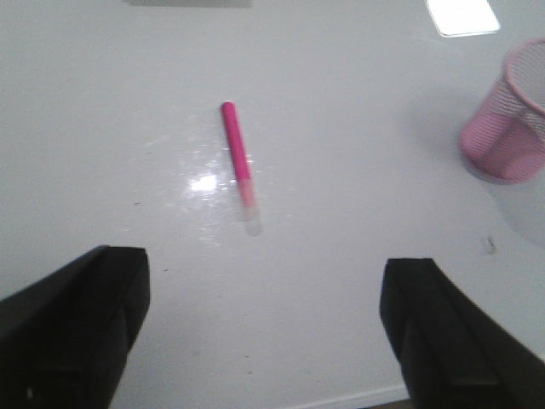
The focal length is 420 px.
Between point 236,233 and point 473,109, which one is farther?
point 473,109

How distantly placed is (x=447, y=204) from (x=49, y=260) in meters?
0.353

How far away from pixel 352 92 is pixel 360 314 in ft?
0.762

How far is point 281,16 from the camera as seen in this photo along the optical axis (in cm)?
50.4

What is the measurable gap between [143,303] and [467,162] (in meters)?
0.377

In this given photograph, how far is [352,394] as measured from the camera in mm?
308

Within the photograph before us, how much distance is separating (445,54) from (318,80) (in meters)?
0.149

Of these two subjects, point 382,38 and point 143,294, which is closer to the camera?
point 143,294

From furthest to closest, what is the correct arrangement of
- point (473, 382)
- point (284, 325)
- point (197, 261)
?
point (197, 261) > point (284, 325) > point (473, 382)

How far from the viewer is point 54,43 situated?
483mm

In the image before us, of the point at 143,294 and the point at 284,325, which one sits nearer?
the point at 143,294

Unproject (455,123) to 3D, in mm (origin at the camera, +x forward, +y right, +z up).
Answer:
(426, 185, 63)

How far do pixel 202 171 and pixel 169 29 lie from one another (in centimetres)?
20.2

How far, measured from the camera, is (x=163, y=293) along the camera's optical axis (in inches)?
13.51

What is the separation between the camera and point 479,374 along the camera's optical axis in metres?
0.070

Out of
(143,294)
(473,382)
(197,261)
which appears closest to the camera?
(473,382)

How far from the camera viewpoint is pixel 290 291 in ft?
1.132

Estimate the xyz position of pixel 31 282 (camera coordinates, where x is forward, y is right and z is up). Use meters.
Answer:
(0.347, -0.200, -0.080)

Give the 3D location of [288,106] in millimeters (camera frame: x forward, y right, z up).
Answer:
(438, 16, 83)

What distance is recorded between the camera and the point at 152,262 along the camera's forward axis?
0.356 m

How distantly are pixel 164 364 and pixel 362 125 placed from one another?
28.3 cm

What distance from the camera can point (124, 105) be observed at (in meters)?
0.439

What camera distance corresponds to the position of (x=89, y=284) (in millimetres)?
91
